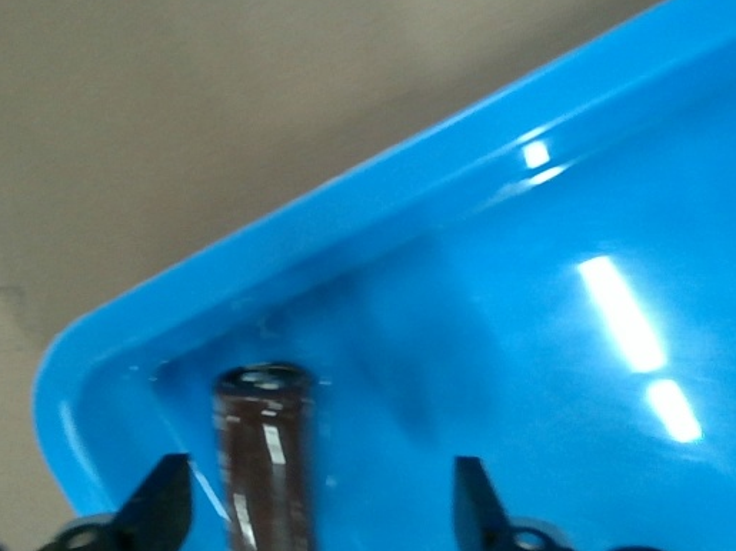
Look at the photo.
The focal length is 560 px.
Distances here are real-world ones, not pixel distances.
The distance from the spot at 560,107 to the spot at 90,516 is 16.6 centimeters.
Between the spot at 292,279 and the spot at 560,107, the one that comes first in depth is the spot at 560,107.
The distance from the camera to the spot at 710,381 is 15.2 centimeters.
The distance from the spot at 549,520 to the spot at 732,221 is 9.8 centimeters.
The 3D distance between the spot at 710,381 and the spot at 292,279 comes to 11.8 centimeters.
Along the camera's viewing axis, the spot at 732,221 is 14.4 centimeters out.
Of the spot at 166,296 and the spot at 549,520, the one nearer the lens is the spot at 166,296.
